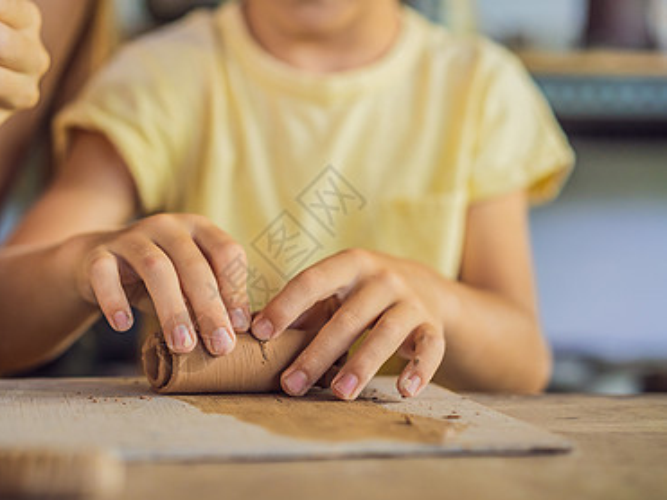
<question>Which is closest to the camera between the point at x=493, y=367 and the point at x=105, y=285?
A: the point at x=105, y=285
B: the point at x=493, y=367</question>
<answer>A: the point at x=105, y=285</answer>
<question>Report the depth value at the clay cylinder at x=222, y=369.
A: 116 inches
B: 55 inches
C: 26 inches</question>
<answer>C: 26 inches</answer>
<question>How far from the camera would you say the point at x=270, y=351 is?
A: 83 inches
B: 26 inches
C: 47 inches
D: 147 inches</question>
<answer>B: 26 inches</answer>
